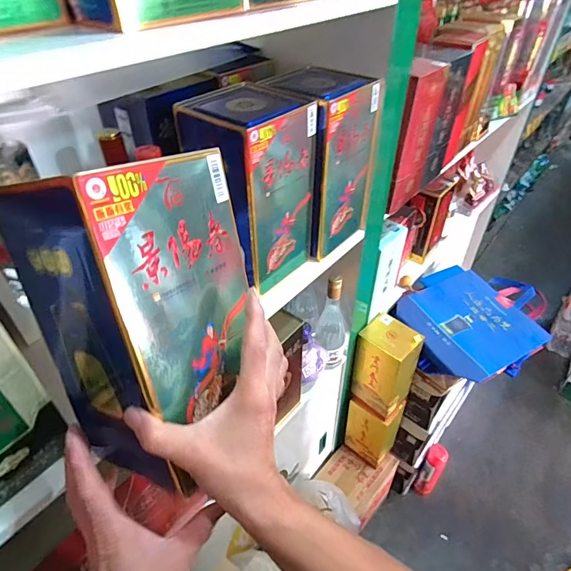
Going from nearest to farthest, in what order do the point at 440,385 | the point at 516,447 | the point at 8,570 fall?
the point at 8,570 → the point at 440,385 → the point at 516,447

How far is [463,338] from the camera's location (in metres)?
1.116

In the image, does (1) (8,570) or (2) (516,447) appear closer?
(1) (8,570)

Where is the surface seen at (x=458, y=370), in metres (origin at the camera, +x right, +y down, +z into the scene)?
(0.451, 0.220, 1.050)

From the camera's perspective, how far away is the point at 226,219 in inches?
14.47

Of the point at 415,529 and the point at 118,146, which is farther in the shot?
the point at 415,529

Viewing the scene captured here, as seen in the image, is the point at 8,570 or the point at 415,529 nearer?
the point at 8,570

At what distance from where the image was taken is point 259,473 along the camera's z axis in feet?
1.092

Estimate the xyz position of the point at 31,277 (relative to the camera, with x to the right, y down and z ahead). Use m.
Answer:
(-0.233, -0.007, 0.370)

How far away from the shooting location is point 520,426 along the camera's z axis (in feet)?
5.746

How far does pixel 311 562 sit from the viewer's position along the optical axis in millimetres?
325

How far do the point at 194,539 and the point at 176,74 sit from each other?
656 millimetres

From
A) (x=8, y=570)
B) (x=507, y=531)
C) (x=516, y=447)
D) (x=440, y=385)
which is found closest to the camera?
(x=8, y=570)

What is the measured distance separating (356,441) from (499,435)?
2.580 ft

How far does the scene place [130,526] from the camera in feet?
1.108

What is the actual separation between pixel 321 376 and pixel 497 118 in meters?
0.955

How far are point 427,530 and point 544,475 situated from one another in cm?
56.7

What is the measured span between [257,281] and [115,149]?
0.286 m

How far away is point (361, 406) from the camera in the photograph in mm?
1206

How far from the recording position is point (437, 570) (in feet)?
4.592

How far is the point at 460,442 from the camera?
1649 mm

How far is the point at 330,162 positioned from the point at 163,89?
0.310m

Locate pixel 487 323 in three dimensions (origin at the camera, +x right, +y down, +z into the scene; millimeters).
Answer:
(582, 110, 1159)
